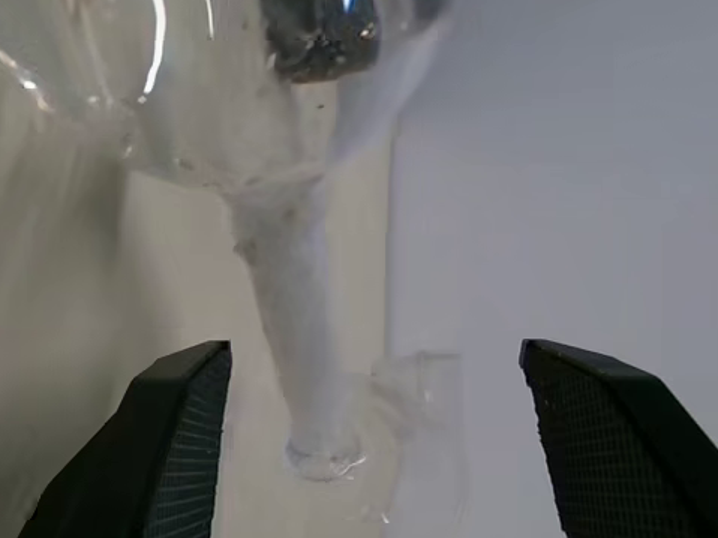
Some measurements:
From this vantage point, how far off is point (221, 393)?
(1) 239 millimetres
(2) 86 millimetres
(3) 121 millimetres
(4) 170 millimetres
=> 2
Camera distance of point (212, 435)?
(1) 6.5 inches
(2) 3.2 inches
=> 2
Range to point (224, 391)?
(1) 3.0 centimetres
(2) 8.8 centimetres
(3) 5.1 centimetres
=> 2
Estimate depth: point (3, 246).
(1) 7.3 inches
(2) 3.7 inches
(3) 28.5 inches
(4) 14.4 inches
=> 2
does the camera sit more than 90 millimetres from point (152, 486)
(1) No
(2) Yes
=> 1
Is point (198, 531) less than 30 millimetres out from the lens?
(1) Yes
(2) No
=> 2
